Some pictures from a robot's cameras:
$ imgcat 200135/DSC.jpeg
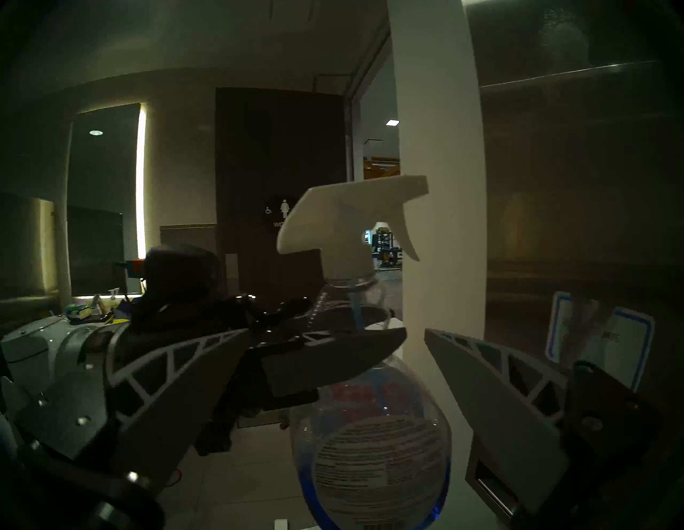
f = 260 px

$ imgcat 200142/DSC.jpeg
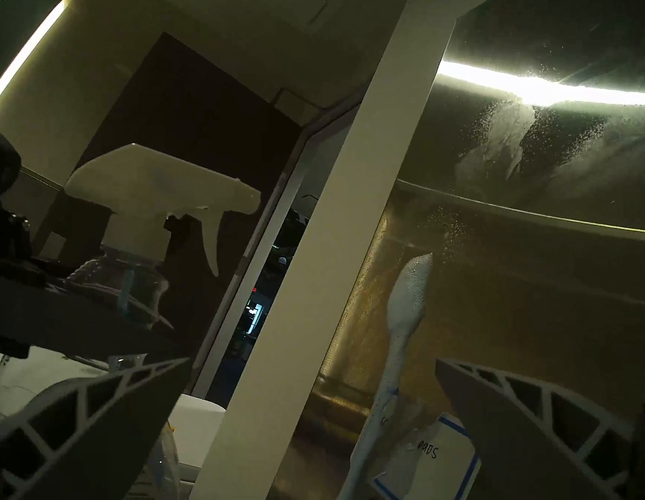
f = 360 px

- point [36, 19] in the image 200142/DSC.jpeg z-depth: 161.1 centimetres.
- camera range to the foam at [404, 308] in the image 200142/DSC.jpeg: 24.9 centimetres.
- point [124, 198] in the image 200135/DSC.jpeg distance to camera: 174.5 centimetres.
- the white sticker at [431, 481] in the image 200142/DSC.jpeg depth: 16.8 centimetres.
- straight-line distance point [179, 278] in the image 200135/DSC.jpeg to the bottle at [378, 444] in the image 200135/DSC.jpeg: 15.8 centimetres.
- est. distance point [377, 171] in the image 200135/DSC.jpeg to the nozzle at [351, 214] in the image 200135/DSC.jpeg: 425.2 centimetres.
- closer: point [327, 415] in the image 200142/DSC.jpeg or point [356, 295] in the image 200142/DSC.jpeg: Point [327, 415] in the image 200142/DSC.jpeg.
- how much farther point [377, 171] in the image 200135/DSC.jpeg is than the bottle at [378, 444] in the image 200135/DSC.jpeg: 395.1 centimetres.
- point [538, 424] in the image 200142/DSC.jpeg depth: 6.6 centimetres.
